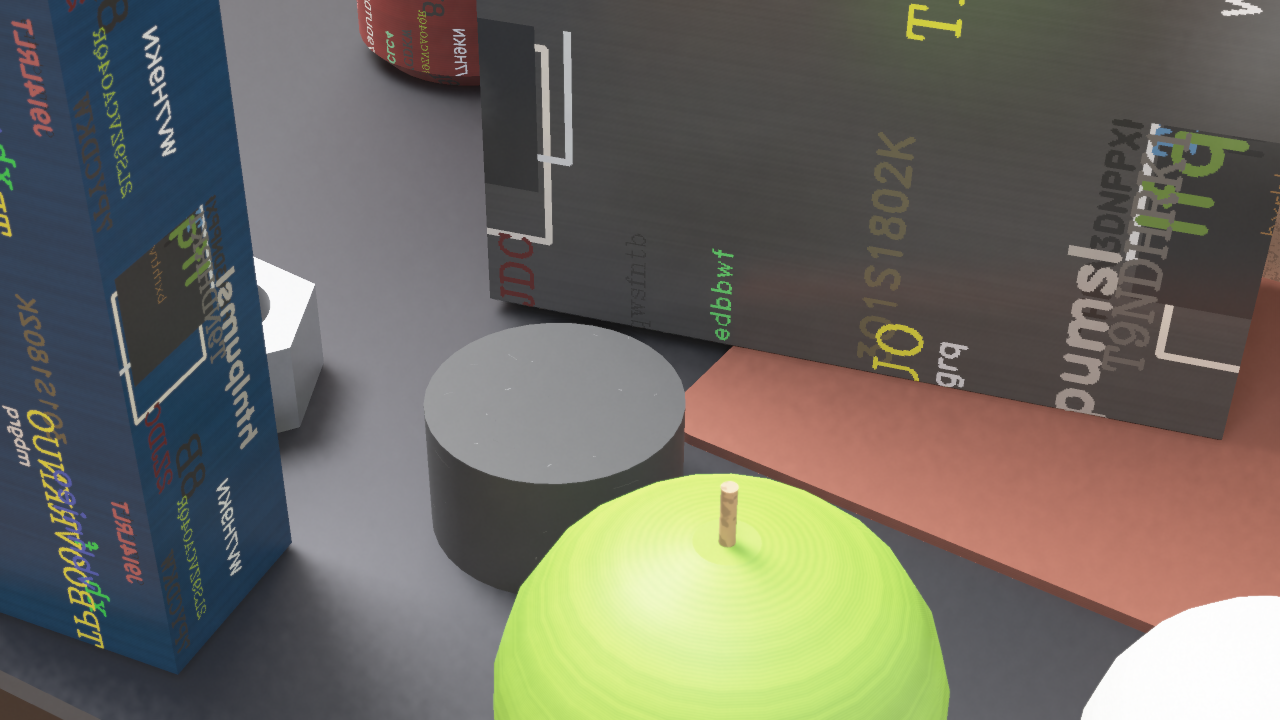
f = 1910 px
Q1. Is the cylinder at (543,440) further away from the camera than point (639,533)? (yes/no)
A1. Yes

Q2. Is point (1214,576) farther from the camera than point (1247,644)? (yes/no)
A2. Yes

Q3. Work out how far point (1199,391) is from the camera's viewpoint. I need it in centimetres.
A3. 37.9

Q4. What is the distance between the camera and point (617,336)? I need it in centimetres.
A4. 37.0

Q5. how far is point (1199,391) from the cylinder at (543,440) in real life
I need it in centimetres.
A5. 13.3

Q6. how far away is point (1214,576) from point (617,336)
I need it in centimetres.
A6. 12.0

